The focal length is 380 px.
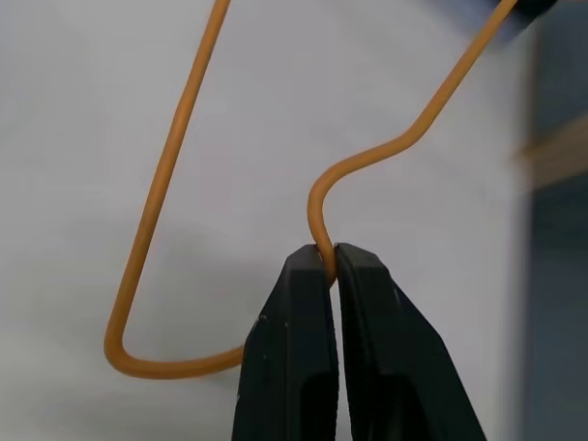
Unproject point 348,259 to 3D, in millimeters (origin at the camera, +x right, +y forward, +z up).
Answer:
(12, 83, -9)

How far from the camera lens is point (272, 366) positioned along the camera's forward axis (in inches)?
2.48

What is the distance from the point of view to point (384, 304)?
0.071 m

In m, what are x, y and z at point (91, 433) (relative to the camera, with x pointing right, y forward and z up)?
(-0.056, 0.104, -0.059)

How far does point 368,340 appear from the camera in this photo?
65 millimetres

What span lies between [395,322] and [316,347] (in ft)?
0.049

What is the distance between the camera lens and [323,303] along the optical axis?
0.071m

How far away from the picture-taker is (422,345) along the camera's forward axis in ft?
0.213

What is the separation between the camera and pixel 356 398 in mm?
69

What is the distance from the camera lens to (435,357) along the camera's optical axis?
6.4 centimetres

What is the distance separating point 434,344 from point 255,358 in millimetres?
31

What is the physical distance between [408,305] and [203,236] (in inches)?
3.01

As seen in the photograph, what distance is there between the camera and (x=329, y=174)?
109 millimetres

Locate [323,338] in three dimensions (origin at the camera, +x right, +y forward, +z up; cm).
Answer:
(0.5, 6.5, -2.0)

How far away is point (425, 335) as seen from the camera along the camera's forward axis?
0.219ft
